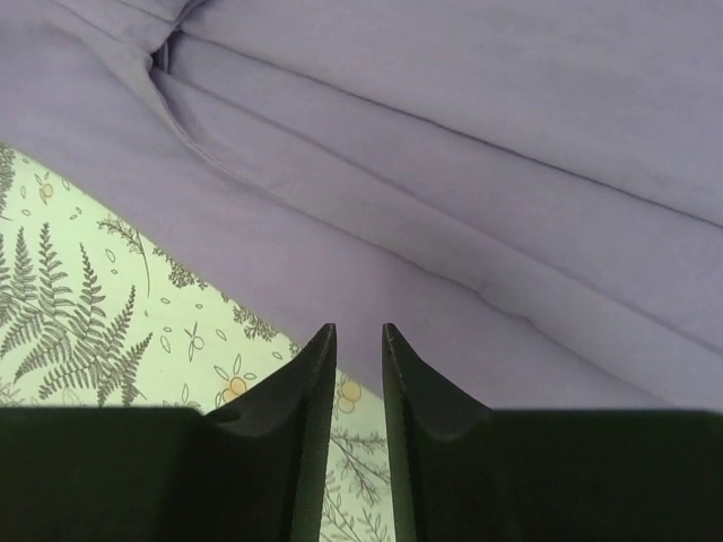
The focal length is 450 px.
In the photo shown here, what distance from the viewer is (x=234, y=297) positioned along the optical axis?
0.225 m

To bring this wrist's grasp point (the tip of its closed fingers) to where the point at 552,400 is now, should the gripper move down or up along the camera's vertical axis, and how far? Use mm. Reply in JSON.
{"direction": "down", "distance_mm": 33}

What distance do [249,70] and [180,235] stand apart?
3.54 inches

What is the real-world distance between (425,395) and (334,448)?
143mm

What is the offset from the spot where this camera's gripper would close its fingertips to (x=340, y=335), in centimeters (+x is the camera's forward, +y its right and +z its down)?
(6.1, -0.9, 0.9)

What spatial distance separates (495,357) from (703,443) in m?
0.164

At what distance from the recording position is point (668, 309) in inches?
6.80

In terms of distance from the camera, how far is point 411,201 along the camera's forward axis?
0.195 meters

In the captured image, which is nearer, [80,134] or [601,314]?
[601,314]

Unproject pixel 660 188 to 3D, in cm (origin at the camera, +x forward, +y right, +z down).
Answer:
(17.0, 11.5, -3.4)

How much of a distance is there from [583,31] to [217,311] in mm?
207

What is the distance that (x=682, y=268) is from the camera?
171 millimetres

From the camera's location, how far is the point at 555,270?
18.3 cm

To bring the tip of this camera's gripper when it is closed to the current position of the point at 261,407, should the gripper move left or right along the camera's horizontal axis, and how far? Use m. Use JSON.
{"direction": "left", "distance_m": 0.017}

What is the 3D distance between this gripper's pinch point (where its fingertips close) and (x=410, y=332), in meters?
0.057

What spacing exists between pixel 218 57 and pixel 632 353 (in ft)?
0.754

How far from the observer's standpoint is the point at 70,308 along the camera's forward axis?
0.839ft

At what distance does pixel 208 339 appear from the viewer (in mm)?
231

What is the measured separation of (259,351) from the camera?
0.223 meters

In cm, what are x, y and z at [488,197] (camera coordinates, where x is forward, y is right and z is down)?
(18.7, 5.4, -3.3)

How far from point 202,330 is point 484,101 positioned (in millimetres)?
175

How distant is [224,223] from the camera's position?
0.736 feet

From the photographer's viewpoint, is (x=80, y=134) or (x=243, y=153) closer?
(x=243, y=153)

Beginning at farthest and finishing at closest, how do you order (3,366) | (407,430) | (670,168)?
(3,366), (670,168), (407,430)

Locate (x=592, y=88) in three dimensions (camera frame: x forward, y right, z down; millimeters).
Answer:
(175, 92, -75)

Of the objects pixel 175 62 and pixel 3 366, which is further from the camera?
pixel 3 366

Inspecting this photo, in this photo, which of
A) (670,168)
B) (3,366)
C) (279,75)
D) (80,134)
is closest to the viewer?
(670,168)
